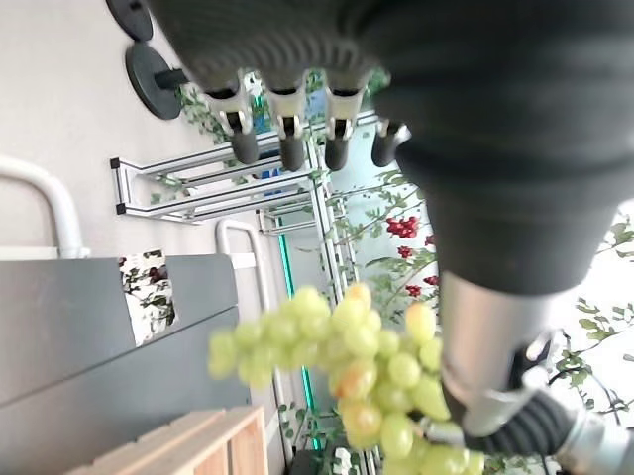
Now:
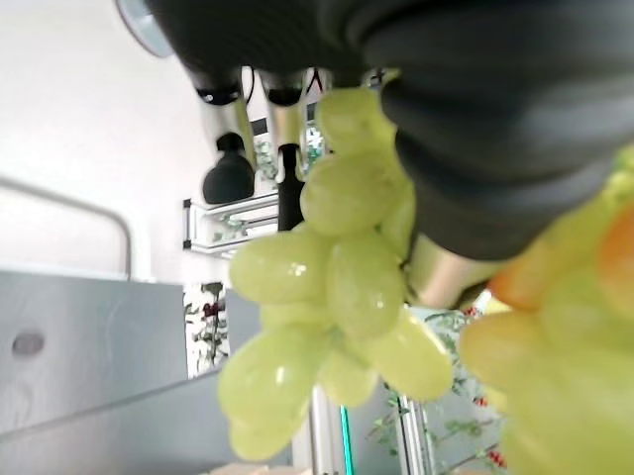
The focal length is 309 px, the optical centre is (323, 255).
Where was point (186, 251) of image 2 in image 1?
[121, 215]
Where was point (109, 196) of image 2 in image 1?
[20, 159]
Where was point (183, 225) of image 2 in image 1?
[114, 186]
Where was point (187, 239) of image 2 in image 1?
[120, 203]
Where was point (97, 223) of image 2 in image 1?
[11, 190]
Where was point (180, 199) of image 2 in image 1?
[106, 158]
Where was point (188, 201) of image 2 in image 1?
[116, 160]
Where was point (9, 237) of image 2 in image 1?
out of view
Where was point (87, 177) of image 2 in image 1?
out of view
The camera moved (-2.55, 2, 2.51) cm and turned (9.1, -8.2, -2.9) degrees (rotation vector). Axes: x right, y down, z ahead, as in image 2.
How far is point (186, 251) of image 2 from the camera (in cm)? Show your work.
Match in image 1: (121, 215)
Lens distortion: small
Without the rotation = (121, 215) rotated by (-9.1, 8.2, 2.9) degrees = (182, 257)
Parallax in y = 257 − 251 = 6 px, too small to triangulate
Depth by eye ≈ 99.3 cm
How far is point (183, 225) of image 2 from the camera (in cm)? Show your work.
Match in image 1: (114, 186)
Lens distortion: small
Without the rotation = (114, 186) rotated by (-9.1, 8.2, 2.9) degrees = (179, 231)
Parallax in y = 231 − 225 = 6 px, too small to triangulate
Depth by eye ≈ 100.9 cm
